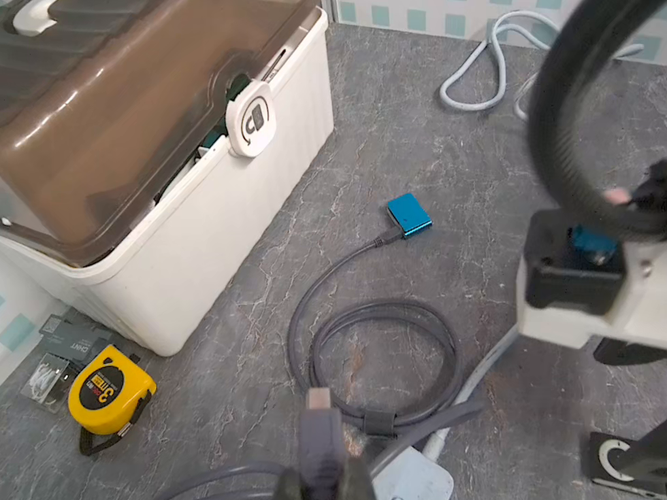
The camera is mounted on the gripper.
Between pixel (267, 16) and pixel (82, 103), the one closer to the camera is pixel (82, 103).
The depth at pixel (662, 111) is 49.1 centimeters.
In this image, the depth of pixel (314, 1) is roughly 40.9 centimeters.
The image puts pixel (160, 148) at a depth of 30.1 centimeters.
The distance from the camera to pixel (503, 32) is 61.6 centimeters.
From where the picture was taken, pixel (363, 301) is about 39.9 centimeters away.
